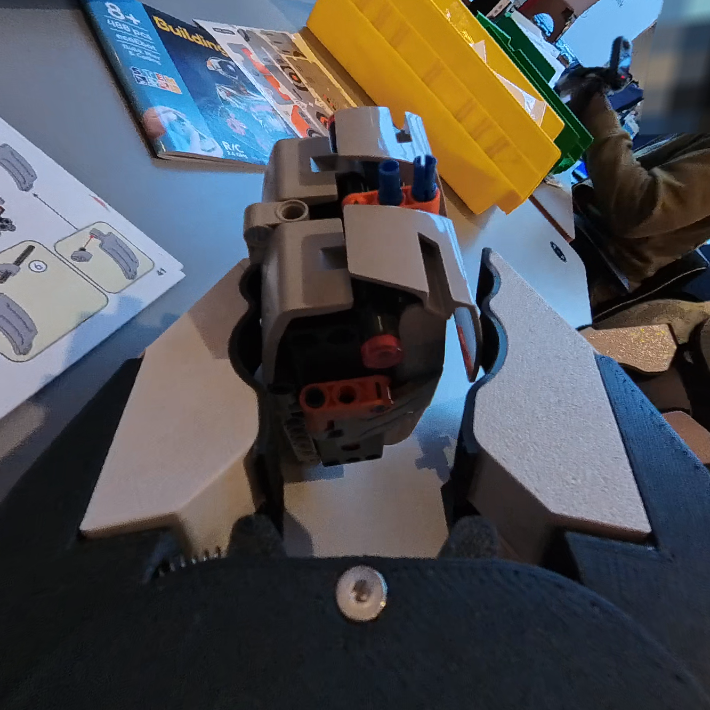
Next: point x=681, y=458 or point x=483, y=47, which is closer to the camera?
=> point x=681, y=458
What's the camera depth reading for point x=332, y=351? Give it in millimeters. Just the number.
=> 93
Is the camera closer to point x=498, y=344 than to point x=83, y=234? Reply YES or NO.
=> YES
